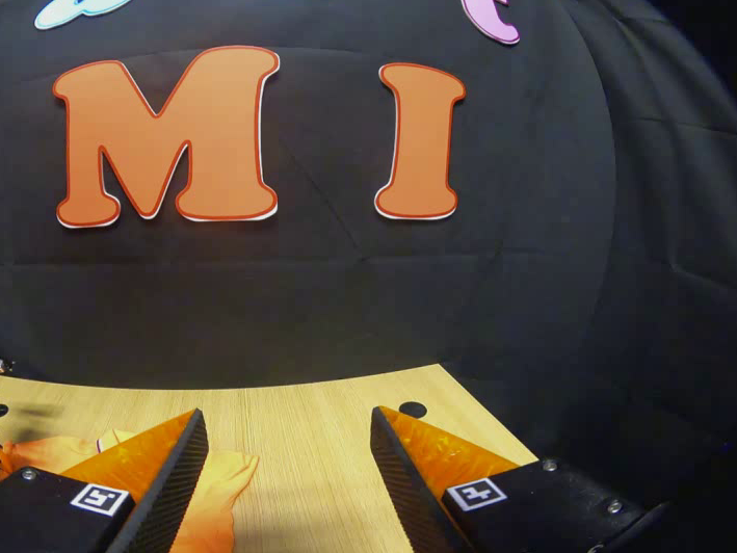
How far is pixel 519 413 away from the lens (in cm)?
84.2

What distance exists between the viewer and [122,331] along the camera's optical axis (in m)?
0.448

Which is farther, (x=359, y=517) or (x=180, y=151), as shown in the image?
(x=180, y=151)

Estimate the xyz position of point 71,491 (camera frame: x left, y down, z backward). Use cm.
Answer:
(7.5, 7.1, -4.4)

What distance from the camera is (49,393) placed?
1.293 ft

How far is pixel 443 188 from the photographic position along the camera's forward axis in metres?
0.557

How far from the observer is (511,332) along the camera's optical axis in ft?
2.568

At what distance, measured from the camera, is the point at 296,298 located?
538 millimetres

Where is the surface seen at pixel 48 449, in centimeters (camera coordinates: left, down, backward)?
(45.9, 32.1, -26.0)

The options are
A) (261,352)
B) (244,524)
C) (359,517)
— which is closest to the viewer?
(244,524)

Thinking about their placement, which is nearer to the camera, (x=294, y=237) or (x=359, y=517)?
(x=359, y=517)

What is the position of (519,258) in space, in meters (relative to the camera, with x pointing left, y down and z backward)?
(-0.341, -0.043, -0.691)

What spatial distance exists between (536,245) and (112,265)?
2.753 feet

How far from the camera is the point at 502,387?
85.4 centimetres

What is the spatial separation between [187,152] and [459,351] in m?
0.704

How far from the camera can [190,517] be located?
258mm

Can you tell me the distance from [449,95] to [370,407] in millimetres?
646

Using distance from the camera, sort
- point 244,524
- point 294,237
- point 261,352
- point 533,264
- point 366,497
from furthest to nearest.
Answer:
point 533,264 > point 261,352 > point 294,237 > point 366,497 > point 244,524

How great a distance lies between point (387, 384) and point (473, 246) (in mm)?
349

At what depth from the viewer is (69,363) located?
42.8 cm

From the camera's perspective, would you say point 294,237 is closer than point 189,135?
No

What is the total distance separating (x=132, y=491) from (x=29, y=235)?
0.548 meters

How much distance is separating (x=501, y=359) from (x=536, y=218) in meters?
0.404
